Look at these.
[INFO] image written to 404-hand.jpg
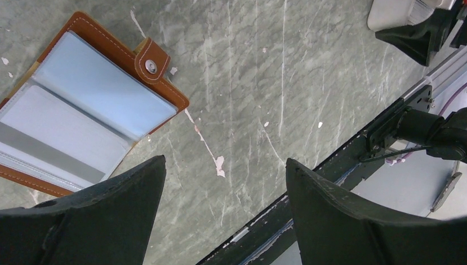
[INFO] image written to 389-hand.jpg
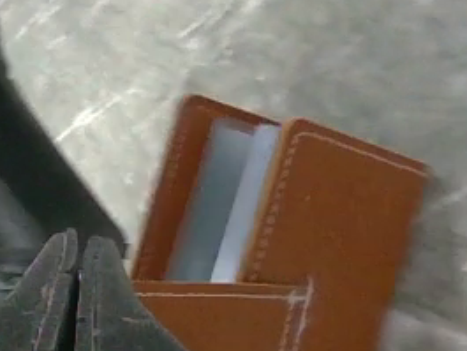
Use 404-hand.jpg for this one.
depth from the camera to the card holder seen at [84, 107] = 8.0 inches
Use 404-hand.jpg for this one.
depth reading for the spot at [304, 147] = 15.0 inches
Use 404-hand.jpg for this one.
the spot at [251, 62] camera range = 11.2 inches
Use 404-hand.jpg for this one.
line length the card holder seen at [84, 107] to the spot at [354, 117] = 15.7 inches
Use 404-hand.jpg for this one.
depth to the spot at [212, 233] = 13.7 inches
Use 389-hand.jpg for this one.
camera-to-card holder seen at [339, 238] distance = 9.1 inches
